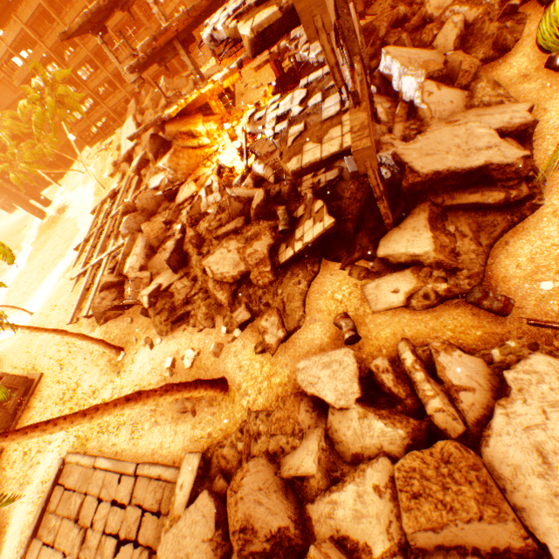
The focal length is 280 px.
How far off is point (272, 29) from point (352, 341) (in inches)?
289

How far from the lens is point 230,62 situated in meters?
18.1

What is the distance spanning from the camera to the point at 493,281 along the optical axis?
7.91 m

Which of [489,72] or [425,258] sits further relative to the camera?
[489,72]

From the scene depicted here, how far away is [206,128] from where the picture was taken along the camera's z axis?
20203 millimetres

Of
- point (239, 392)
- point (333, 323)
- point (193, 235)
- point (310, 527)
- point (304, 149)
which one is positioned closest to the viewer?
point (310, 527)

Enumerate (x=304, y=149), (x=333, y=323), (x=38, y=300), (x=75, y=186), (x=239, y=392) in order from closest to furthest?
(x=304, y=149), (x=333, y=323), (x=239, y=392), (x=38, y=300), (x=75, y=186)

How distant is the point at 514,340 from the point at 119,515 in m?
13.1

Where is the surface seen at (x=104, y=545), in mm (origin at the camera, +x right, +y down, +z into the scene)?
(-5727, 8698, 9141)

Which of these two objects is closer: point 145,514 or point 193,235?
point 145,514

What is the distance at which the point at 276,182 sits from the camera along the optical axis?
12945 mm

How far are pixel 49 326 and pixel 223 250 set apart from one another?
19.9m

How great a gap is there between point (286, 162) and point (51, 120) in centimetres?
3597

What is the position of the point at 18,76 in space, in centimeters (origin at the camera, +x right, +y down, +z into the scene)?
(-3967, -3090, 4253)

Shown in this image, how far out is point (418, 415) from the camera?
20.6 ft

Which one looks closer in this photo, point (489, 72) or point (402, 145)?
point (402, 145)

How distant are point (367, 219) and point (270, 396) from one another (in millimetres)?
6711

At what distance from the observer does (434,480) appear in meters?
4.66

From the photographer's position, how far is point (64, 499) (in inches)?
438

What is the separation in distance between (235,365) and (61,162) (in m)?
70.5

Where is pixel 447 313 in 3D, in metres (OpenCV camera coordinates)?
(4.70, 0.94, 7.80)

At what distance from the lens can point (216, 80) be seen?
677 inches

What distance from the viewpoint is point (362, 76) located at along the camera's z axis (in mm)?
8141
